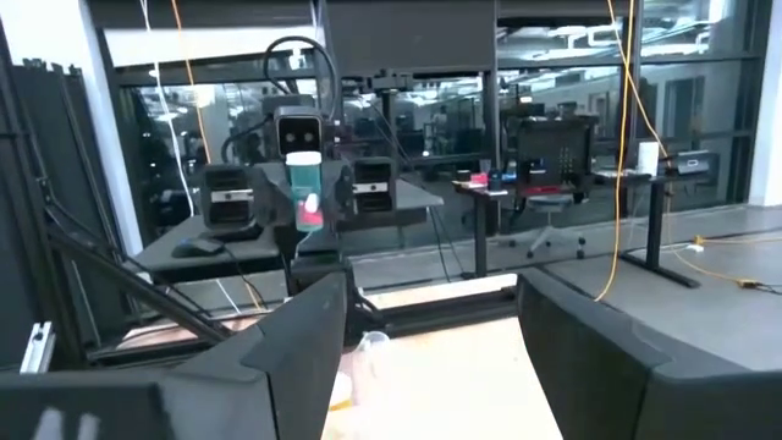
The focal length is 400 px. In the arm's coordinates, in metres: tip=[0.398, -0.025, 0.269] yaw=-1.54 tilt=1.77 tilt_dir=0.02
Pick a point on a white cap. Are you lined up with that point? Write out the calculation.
White cap: at (302, 158)
Where the gripper would land if lowered vertically: below the picture
Error right in the picture ≈ -0.098 m
Error up in the picture ≈ 0.259 m
Picture right, in the arm's axes = (cos(yaw), sin(yaw)) = (cos(-1.54), sin(-1.54)) = (0.031, -1.000)
Picture up, in the arm's axes = (-sin(yaw), cos(yaw)) = (1.000, 0.031)
Move = error right · picture right + error up · picture up = -0.098 · (0.031, -1.000) + 0.259 · (1.000, 0.031) = (0.256, 0.106) m
Goal = tip + move = (0.398, -0.025) + (0.256, 0.106) = (0.654, 0.081) m
Distance to move = √(0.256² + 0.106²) = 0.277 m
Lined up (within 0.02 m)? 0.277 ≥ 0.02, so no
